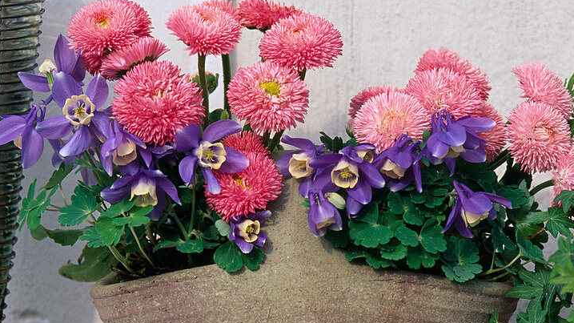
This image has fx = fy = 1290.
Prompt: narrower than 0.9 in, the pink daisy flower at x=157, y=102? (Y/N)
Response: N

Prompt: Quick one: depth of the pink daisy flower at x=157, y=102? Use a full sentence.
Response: The camera sees the pink daisy flower at x=157, y=102 at a depth of 26.9 in.

